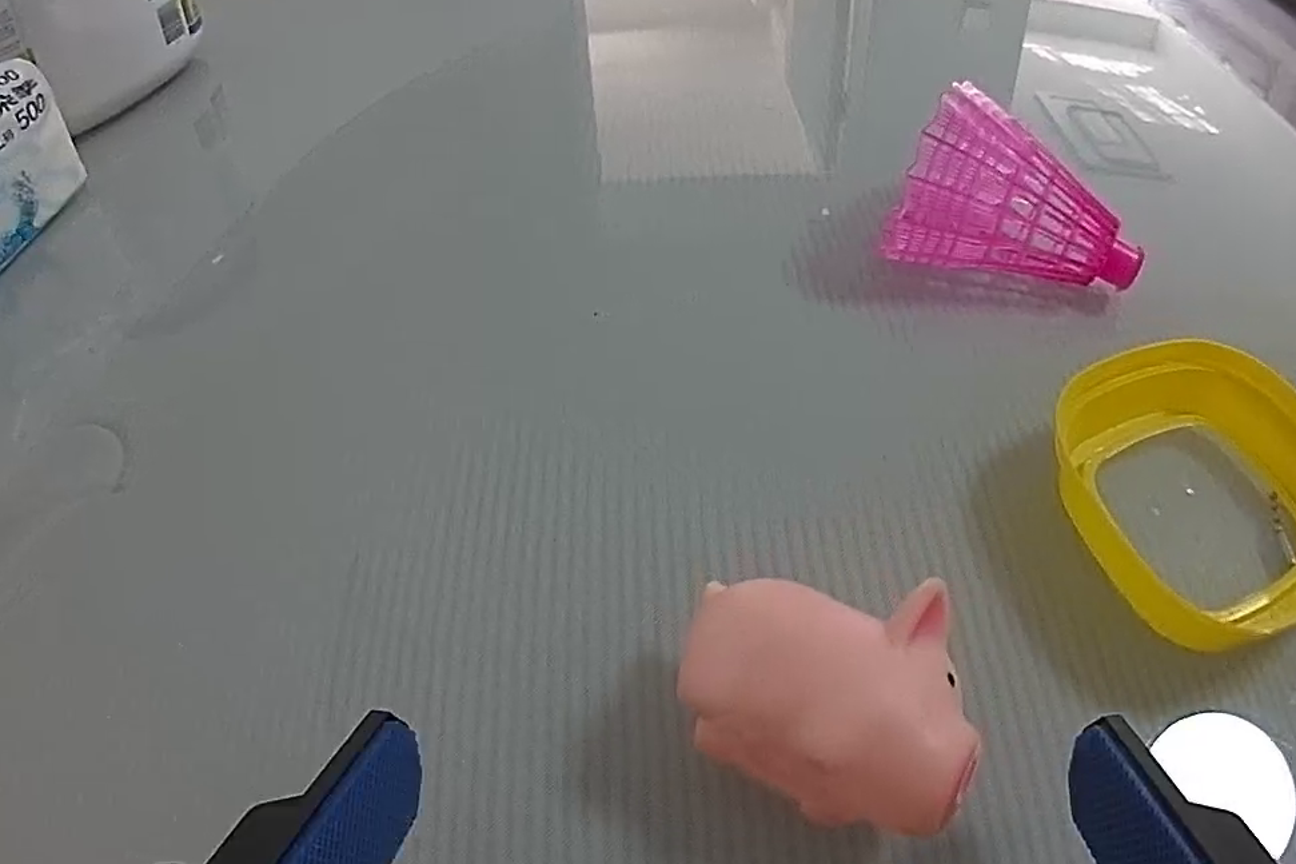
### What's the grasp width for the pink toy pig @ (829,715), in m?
0.039 metres

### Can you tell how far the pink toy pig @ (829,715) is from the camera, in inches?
4.2 inches

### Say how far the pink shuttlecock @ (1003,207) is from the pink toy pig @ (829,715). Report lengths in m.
0.146 metres

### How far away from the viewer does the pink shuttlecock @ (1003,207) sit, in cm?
19.4 centimetres

